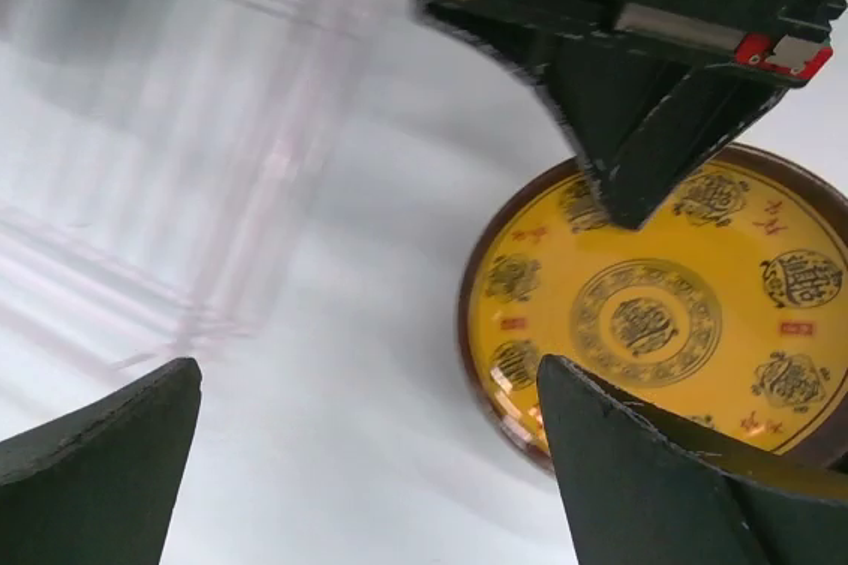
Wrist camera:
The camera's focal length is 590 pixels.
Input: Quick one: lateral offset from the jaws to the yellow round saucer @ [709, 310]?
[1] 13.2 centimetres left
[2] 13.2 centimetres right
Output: [2]
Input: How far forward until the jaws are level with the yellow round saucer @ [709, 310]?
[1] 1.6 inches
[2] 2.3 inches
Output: [2]
